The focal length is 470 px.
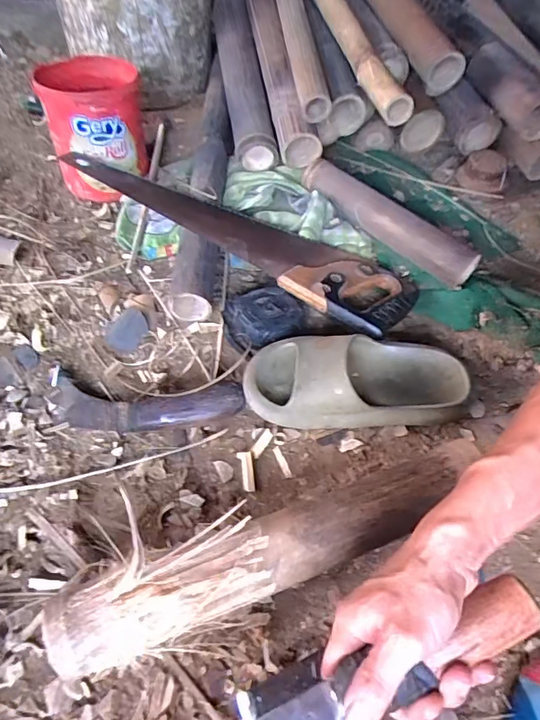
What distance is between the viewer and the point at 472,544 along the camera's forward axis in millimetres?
302

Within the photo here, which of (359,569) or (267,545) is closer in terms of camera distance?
(267,545)

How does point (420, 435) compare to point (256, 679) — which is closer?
point (256, 679)

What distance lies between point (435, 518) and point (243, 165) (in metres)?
0.588

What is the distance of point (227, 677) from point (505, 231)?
0.699 m

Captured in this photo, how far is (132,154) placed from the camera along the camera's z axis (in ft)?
2.260

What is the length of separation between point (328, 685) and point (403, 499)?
16.1 centimetres

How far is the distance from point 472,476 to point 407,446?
0.610 ft

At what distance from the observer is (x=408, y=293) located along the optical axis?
602 millimetres

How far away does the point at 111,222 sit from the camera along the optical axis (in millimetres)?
683

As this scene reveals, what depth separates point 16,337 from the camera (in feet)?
1.863

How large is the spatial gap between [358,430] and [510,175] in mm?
565

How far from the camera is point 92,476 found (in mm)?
475

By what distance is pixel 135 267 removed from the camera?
0.647 meters

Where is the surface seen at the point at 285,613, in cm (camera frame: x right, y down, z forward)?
(1.4, 22.3, 40.7)

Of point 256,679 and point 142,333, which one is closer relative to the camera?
point 256,679

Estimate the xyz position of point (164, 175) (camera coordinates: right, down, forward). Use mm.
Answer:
(-164, -288, 741)

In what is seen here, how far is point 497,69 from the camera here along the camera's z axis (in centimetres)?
71.8

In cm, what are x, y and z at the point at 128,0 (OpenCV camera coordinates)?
(-21.2, -53.8, 72.0)

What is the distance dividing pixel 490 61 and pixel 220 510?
756 mm

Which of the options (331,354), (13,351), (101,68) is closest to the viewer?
(331,354)

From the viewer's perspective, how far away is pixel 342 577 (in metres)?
0.427

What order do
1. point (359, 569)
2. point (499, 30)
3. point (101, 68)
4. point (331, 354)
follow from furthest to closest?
1. point (499, 30)
2. point (101, 68)
3. point (331, 354)
4. point (359, 569)
